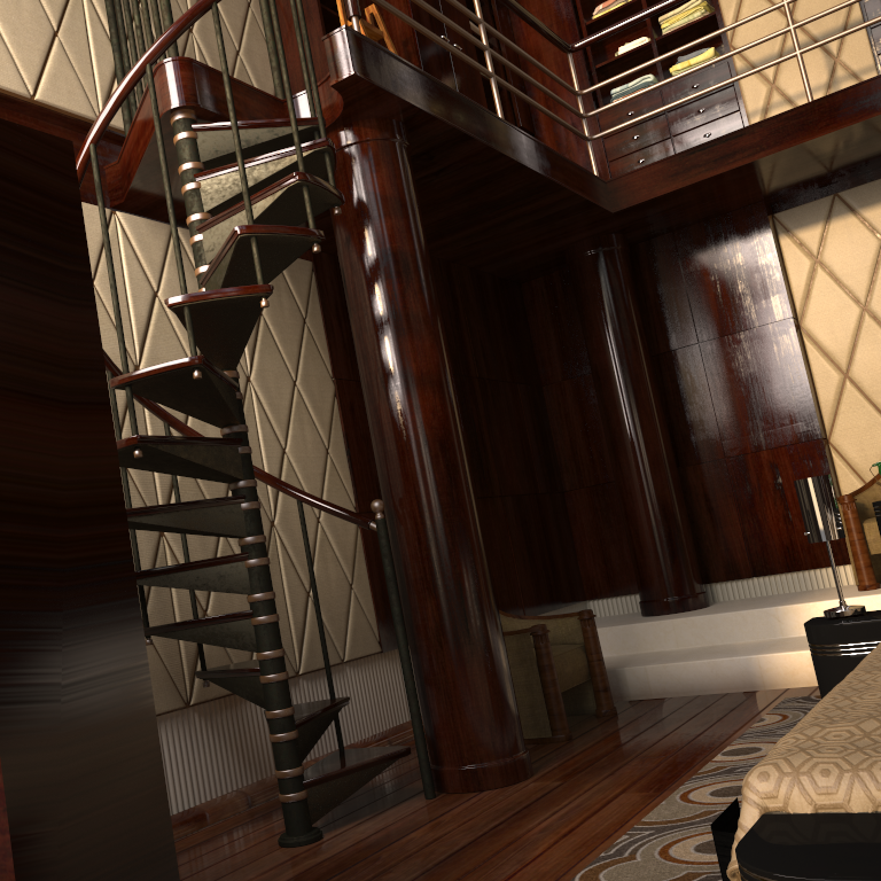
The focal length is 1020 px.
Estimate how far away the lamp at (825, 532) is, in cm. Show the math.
Opposite edges: (812, 477), (844, 617)
Real span ≈ 40.2 cm
Span in the image = √((844 − 812)² + (617 − 477)²) = 144 px
Distance = focal length × real span / span in the image = 1020 × 40.2 / 144 = 284.8 cm
